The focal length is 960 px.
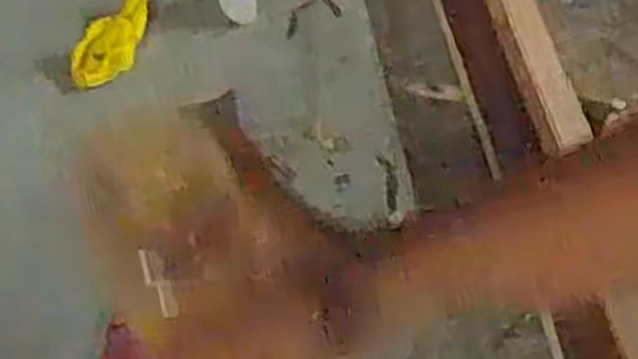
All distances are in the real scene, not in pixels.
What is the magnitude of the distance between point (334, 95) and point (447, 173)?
8.6cm

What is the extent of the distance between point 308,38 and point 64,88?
15.5cm

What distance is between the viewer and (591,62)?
5.305 feet

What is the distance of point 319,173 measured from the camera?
1.780ft

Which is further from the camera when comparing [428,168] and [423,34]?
[423,34]

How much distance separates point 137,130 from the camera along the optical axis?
1.842ft

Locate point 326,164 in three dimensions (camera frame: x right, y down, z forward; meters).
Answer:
(0.004, -0.009, 0.546)

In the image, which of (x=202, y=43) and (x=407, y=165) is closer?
(x=407, y=165)

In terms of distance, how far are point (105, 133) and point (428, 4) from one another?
21.9cm

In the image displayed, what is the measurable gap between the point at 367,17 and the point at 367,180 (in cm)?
12.4

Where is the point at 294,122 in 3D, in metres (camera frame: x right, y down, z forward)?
(-0.014, -0.033, 0.561)

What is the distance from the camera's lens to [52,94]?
587 millimetres

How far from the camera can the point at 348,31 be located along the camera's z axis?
602 mm

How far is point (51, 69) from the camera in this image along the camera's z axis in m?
0.599

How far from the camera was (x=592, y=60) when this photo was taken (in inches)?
62.93

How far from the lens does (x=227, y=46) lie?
602mm

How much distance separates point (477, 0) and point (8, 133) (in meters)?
0.306

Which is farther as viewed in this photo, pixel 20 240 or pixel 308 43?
pixel 308 43

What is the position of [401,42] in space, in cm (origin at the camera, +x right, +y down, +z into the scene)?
(5.1, -8.5, 59.6)

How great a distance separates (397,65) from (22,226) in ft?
0.788

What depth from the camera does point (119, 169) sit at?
1.792 feet
